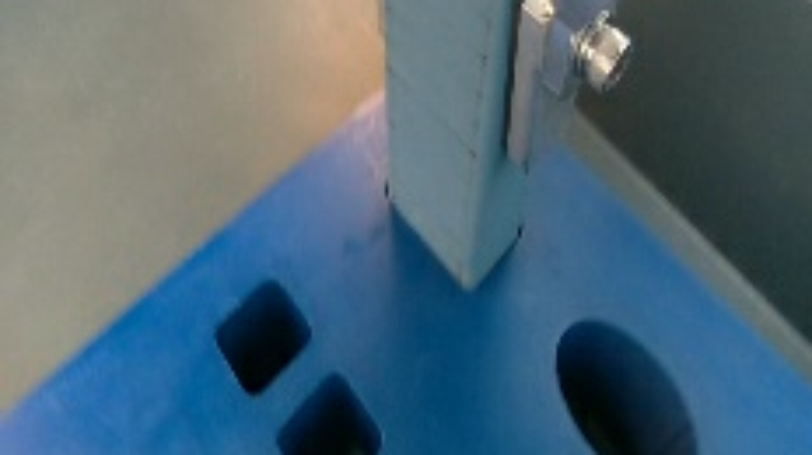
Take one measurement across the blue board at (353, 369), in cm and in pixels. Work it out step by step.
True span: about 21.5 cm
Opposite edges: (64, 369), (789, 369)
Span in the image = 789 - 64 = 725 px
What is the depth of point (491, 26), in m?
0.113
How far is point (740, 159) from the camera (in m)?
0.226
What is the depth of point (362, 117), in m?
0.205
